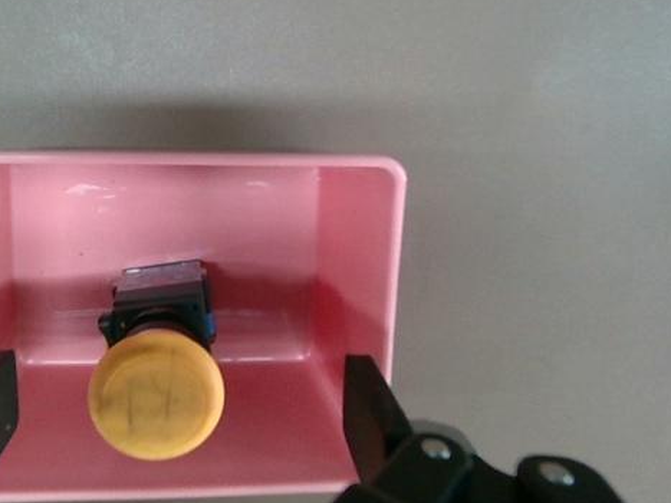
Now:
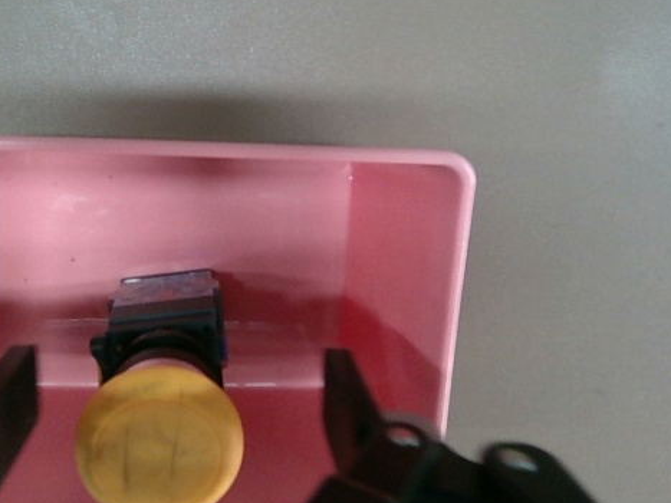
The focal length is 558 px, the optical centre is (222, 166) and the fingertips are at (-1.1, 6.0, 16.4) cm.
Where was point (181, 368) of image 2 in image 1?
[173, 334]
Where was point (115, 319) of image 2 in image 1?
[118, 301]
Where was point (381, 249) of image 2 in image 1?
[341, 240]
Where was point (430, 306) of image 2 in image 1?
[377, 285]
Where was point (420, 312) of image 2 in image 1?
[371, 290]
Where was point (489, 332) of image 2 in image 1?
[445, 311]
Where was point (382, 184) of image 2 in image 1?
[341, 185]
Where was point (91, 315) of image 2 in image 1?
[98, 303]
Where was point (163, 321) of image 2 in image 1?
[158, 301]
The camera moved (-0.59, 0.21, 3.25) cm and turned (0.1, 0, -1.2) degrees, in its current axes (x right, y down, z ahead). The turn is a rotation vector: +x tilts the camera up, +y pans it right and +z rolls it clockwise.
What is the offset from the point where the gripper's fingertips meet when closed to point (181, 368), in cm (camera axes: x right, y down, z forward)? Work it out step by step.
Same point in image 1: (173, 334)
Lens distortion: small
Without the rotation = (173, 334) rotated by (-0.1, 0, 1.2) degrees = (169, 334)
Shift in y = 334 - 368 = -34 px
Pixels from centre = 334 - 166 = 168 px
Depth = (focal length * move down - pixels from centre * move ahead) / shift = (558 * 0.21 - 168 * 3.25) / (-34) = (117.18 - 546) / (-34) = -428.82 / (-34) = 12.6 cm
Right of the camera = (x - centre x) * depth / focal length = (181 - 222) * 12.6 / 558 = -0.9 cm
Down from the camera = (y - centre y) * depth / focal length = (368 - 166) * 12.6 / 558 = 4.6 cm
From the fingertips = (right, down, depth) - fingertips = (-0.9, 4.6, 12.6) - (-1.1, 6.0, 16.4) = (0.2, -1.4, -3.8) cm
Between the fingers? no
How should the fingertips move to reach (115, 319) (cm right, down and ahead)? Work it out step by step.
Same point in image 1: (118, 301)
Lens distortion: small
Without the rotation = (118, 301) rotated by (-0.1, 0, 1.2) degrees = (115, 300)
Shift in y = 300 - 319 = -19 px
Pixels from centre = 300 - 166 = 134 px
Depth = (focal length * move down - pixels from centre * move ahead) / shift = (558 * 0.21 - 134 * 3.25) / (-19) = (117.18 - 435.5) / (-19) = -318.32 / (-19) = 16.8 cm
Right of the camera = (x - centre x) * depth / focal length = (115 - 222) * 16.8 / 558 = -3.2 cm
Down from the camera = (y - centre y) * depth / focal length = (319 - 166) * 16.8 / 558 = 4.6 cm
From the fingertips = (right, down, depth) - fingertips = (-3.2, 4.6, 16.8) - (-1.1, 6.0, 16.4) = (-2.1, -1.4, 0.4) cm
Between the fingers? maybe
